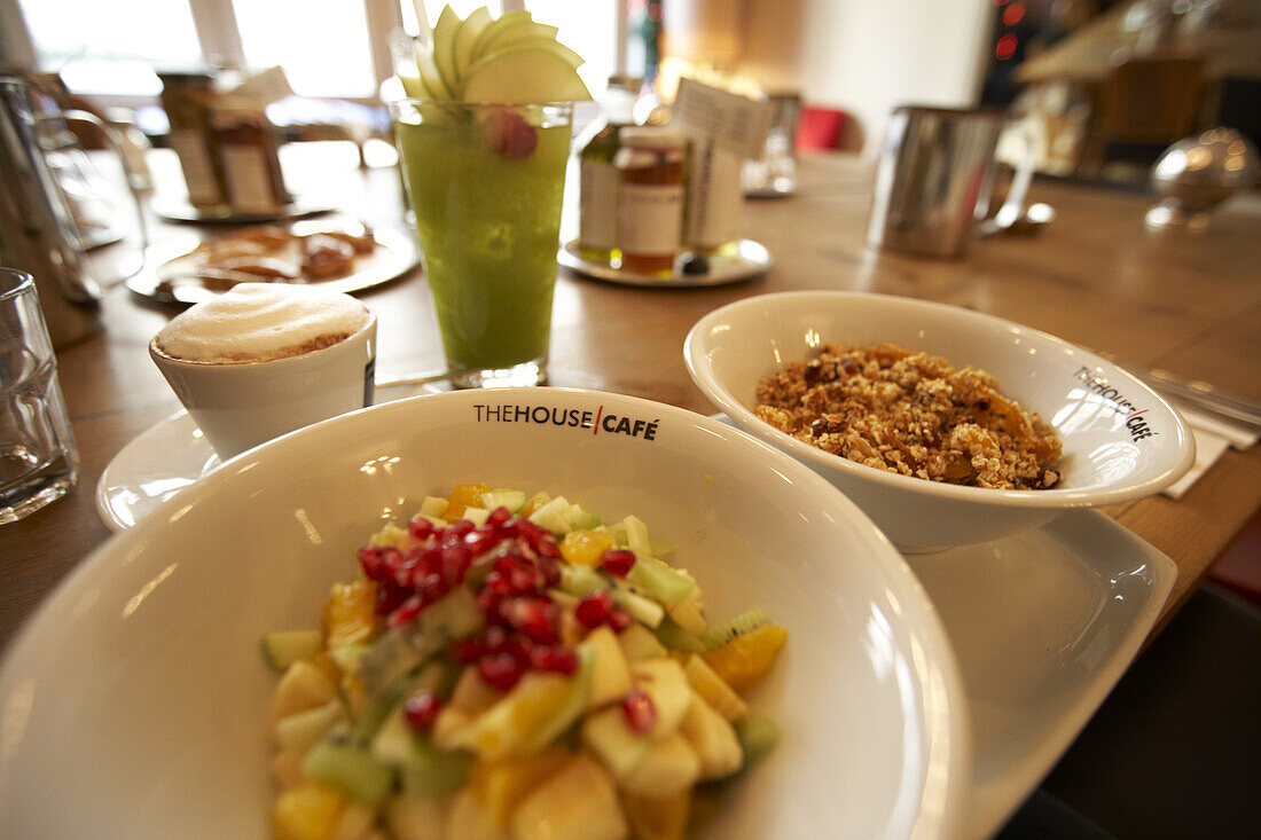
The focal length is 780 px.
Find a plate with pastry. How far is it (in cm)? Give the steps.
Location: (276, 259)
Edges: (127, 281), (415, 246)
Span in the image = √((415 − 127)² + (281 − 246)²) = 290 px
True span ≈ 21.0 cm
Depth = focal length × true span ÷ span in the image = 780 × 21.0 ÷ 290 = 56.5 cm
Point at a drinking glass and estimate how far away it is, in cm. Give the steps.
Location: (487, 228)
Edges: (477, 104), (502, 383)
Span in the image = √((502 − 477)² + (383 − 104)²) = 280 px
True span ≈ 13.5 cm
Depth = focal length × true span ÷ span in the image = 780 × 13.5 ÷ 280 = 37.6 cm
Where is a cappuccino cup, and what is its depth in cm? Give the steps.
Location: (267, 361)
Edges: (164, 376), (376, 340)
Span in the image = √((376 − 164)² + (376 − 340)²) = 215 px
True span ≈ 8.3 cm
Depth = focal length × true span ÷ span in the image = 780 × 8.3 ÷ 215 = 30.1 cm
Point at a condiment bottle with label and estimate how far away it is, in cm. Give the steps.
Location: (603, 174)
Edges: (590, 260), (618, 76)
Span in the image = √((618 − 590)² + (260 − 76)²) = 186 px
True span ≈ 13.7 cm
Depth = focal length × true span ÷ span in the image = 780 × 13.7 ÷ 186 = 57.5 cm
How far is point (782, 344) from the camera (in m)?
0.37
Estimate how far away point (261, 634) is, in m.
0.22
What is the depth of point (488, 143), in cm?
35.1
